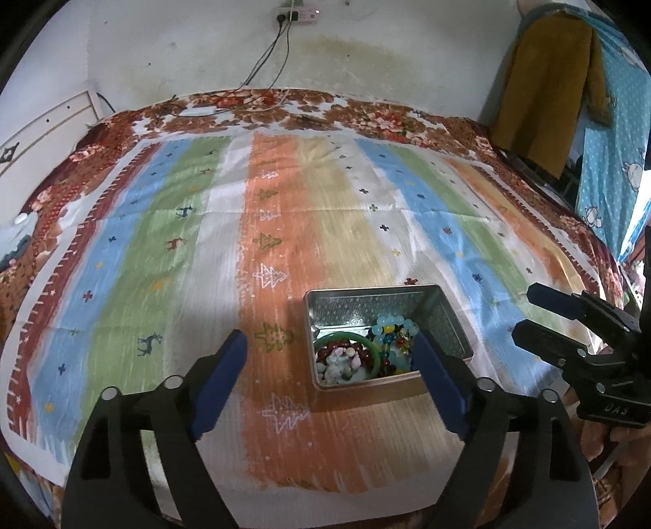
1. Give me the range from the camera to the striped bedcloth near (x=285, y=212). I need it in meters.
The striped bedcloth near (x=285, y=212) sits about 0.402 m away.
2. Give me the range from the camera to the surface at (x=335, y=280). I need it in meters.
The surface at (x=335, y=280) sits about 0.315 m away.
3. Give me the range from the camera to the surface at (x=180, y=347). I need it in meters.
The surface at (x=180, y=347) sits about 0.211 m away.
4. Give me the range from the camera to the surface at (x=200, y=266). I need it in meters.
The surface at (x=200, y=266) sits about 0.290 m away.
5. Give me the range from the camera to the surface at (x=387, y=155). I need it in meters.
The surface at (x=387, y=155) sits about 0.678 m away.
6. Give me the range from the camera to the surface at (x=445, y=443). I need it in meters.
The surface at (x=445, y=443) sits about 0.179 m away.
